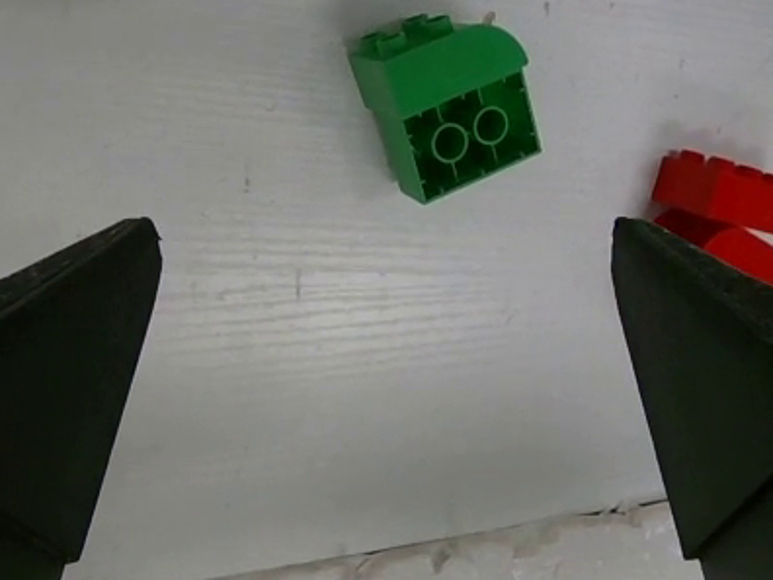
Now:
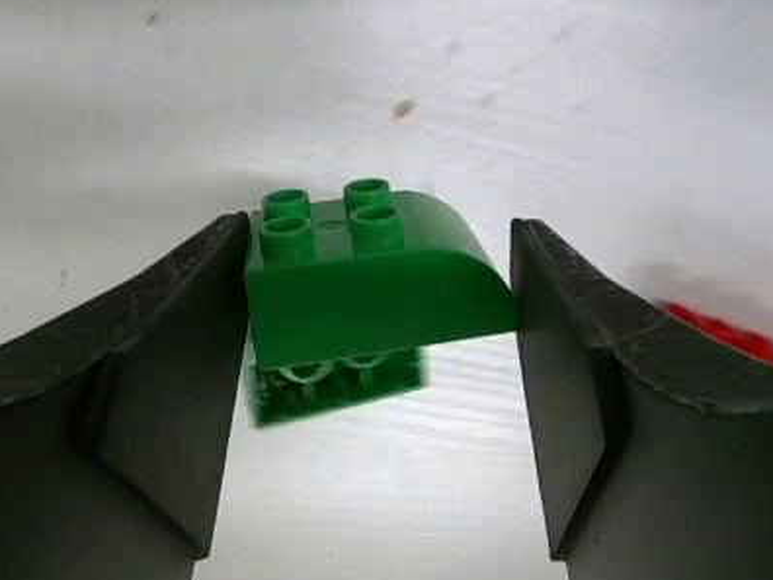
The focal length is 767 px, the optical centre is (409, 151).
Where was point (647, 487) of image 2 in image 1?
on the gripper
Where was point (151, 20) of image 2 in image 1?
out of view
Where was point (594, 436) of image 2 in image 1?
on the gripper
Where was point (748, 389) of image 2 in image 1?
on the gripper
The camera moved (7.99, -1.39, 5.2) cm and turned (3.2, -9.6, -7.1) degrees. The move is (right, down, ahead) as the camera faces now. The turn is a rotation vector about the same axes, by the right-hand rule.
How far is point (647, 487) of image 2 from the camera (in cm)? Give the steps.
Same point in image 1: it moves with the camera, so can't triangulate
Estimated depth ≈ 6.2 cm
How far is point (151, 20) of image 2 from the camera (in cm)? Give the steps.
Same point in image 1: out of view, so can't triangulate
Estimated depth ≈ 19.7 cm
